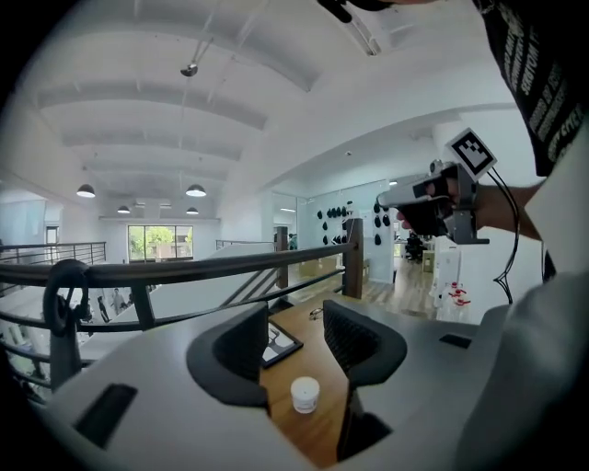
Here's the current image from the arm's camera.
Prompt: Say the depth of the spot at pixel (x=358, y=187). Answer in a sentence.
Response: I'd estimate 3.22 meters.

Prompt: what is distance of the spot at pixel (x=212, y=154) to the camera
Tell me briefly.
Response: 3.20 meters or so.

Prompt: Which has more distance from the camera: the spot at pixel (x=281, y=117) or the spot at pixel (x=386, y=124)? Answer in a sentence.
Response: I'd go with the spot at pixel (x=281, y=117).

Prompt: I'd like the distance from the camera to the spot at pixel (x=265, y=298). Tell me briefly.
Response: Around 0.68 meters.

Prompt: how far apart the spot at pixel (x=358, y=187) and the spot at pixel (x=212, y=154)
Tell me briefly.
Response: About 4.02 meters.

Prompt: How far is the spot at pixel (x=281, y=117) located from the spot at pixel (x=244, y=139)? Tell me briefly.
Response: Roughly 1.45 meters.

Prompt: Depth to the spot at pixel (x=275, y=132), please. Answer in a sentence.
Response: It's roughly 2.36 meters from the lens.

